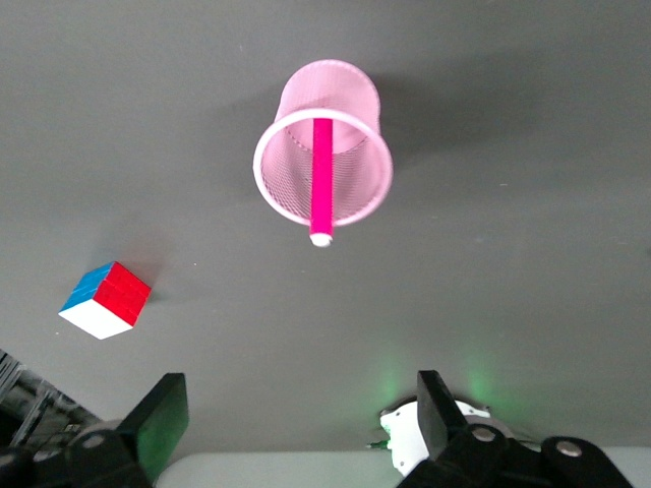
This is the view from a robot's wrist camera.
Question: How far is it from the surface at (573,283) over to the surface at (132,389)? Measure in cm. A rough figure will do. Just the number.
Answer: 71

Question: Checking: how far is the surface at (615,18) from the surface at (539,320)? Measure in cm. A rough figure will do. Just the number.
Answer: 35

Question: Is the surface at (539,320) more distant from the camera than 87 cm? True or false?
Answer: False.

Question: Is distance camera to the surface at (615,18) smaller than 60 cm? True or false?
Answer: True.

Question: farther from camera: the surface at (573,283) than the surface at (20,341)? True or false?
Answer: False.

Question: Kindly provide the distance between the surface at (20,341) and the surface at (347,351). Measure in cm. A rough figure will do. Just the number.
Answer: 50

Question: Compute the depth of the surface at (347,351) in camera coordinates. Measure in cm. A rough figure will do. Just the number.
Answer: 58

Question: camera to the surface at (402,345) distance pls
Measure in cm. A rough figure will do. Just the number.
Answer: 56

